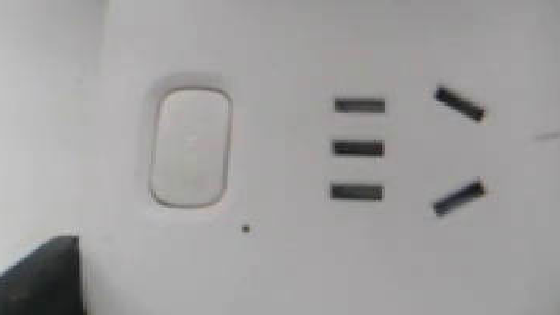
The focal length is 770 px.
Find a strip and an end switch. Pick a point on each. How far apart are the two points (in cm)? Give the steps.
Strip: at (338, 246), depth ≈ 10.8 cm
End switch: at (191, 145), depth ≈ 11.5 cm
Gap in the image plane ≈ 2.6 cm
Depth gap = 11.5 - 10.8 = 0.7 cm
Total distance = √(gap in the image plane² + depth gap²) = √(2.6² + 0.7²) = 2.7 cm
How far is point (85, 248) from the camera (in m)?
0.113
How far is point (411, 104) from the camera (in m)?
0.113
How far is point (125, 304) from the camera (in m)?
0.110
